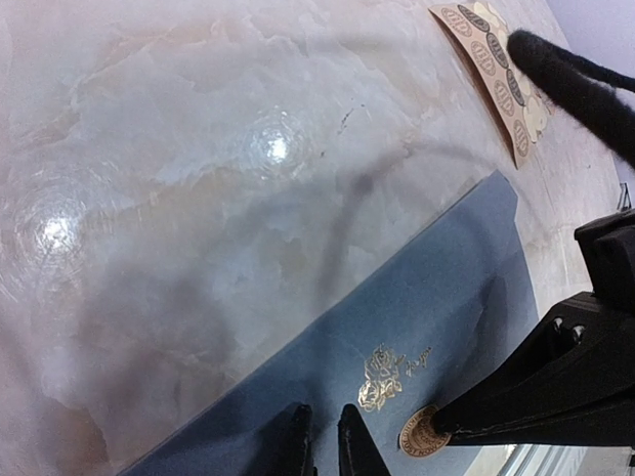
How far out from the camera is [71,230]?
0.237 ft

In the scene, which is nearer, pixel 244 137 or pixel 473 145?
pixel 244 137

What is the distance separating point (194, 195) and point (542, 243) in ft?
0.70

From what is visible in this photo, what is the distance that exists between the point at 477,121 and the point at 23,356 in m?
0.22

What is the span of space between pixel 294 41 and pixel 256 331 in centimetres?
9.9

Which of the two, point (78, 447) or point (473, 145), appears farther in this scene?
point (473, 145)

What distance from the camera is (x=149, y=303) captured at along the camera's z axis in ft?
0.26

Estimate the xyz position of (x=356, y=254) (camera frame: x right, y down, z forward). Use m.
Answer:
(0.013, 0.005, 0.117)

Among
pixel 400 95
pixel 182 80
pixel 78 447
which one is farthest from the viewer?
pixel 400 95

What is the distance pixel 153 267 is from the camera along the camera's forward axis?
0.08m

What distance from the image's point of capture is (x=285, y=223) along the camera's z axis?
105 millimetres

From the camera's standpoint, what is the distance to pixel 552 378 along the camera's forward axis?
0.09 m

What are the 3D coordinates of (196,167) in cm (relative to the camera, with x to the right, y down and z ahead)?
(-3.3, -1.9, 9.2)

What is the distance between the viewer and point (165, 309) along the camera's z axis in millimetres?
82

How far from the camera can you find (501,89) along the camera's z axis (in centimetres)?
19.2

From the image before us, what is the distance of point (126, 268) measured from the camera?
3.10 inches

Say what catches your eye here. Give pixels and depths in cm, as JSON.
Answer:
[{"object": "gold rose", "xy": [382, 377], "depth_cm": 11.5}, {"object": "bench", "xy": [199, 198], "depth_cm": 9.2}, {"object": "round sticker", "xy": [422, 439], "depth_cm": 11.9}]
